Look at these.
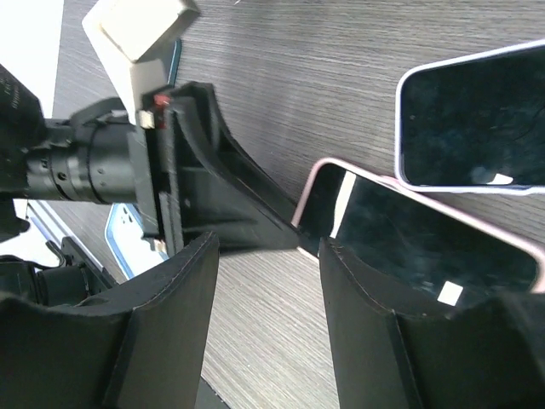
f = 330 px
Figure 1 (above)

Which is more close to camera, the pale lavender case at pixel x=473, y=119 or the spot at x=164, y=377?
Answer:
spot at x=164, y=377
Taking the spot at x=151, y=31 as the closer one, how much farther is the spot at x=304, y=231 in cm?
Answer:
8.9
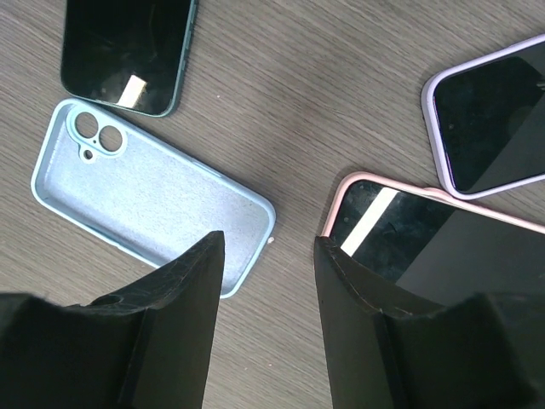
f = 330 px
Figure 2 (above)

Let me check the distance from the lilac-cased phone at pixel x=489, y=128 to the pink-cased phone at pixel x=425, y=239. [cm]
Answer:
7.1
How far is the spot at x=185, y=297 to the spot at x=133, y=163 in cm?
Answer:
15.1
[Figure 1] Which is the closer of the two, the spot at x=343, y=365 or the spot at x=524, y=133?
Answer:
spot at x=343, y=365
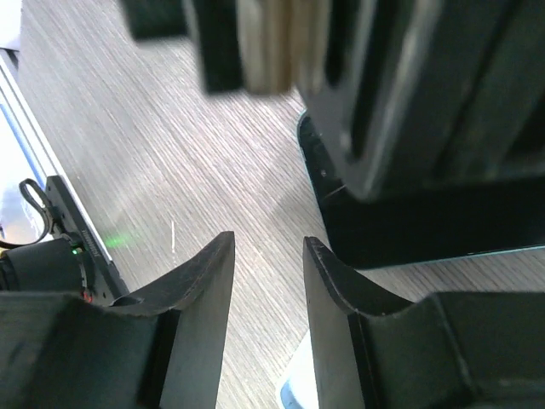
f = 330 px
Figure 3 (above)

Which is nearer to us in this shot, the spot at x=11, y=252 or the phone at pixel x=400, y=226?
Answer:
phone at pixel x=400, y=226
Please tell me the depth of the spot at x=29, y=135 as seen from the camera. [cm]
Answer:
39.8
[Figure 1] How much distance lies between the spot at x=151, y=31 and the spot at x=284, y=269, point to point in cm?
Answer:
19.4
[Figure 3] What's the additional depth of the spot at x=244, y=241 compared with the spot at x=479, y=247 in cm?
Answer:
8.1
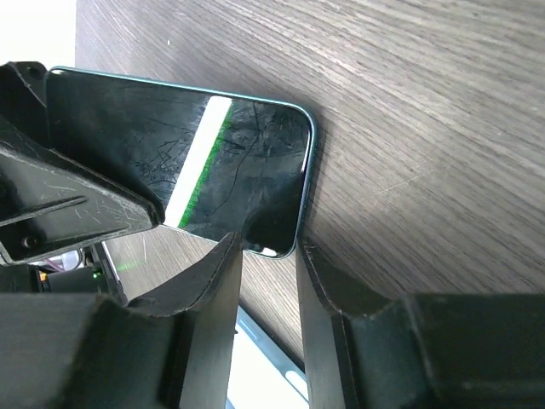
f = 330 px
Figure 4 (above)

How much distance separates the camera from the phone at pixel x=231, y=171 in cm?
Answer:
15.2
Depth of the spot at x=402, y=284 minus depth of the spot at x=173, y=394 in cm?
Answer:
5.5
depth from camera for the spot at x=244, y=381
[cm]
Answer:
20.4
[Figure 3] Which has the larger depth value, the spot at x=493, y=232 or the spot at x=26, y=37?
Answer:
spot at x=26, y=37
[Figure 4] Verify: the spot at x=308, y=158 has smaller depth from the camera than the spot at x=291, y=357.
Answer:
yes
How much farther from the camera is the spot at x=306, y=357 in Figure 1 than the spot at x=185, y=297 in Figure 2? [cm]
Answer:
18.3
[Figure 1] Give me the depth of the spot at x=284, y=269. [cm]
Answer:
28.0
